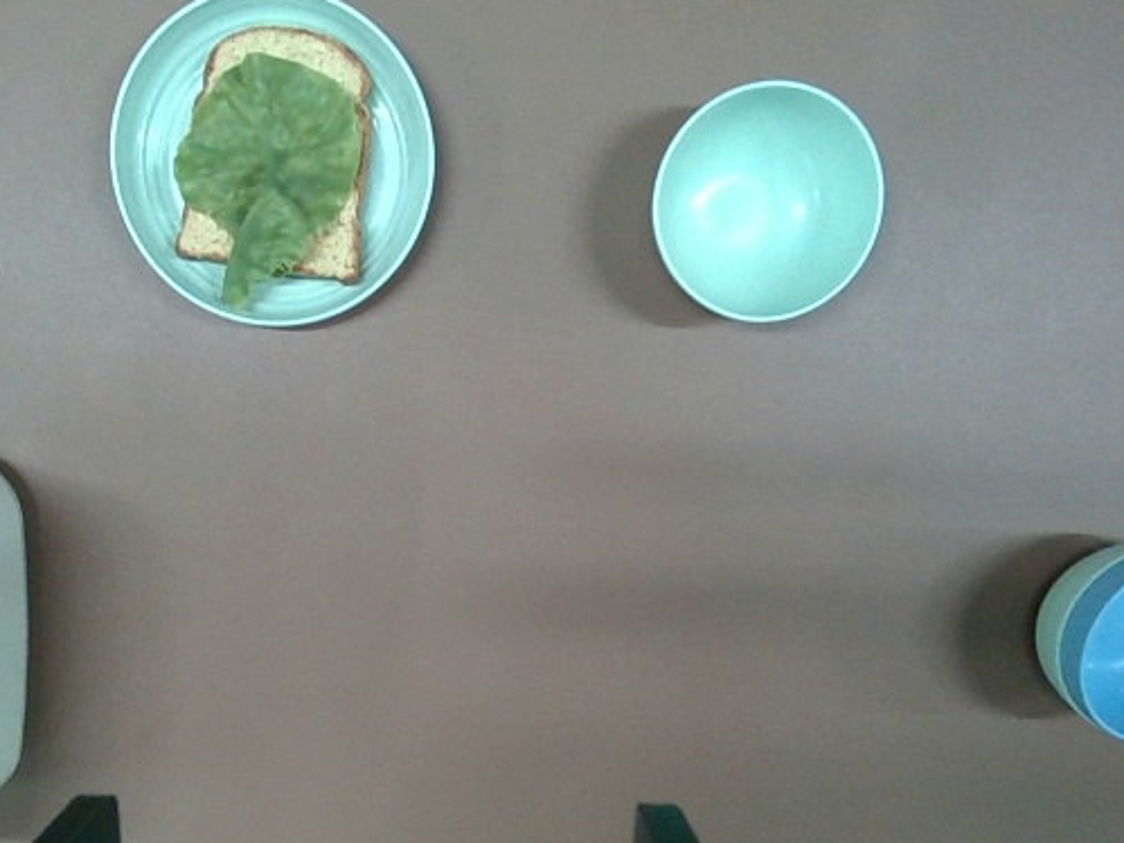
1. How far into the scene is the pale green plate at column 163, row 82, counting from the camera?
approximately 0.534 meters
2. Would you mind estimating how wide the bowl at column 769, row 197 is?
approximately 0.133 meters
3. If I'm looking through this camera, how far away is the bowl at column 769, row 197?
approximately 0.548 meters
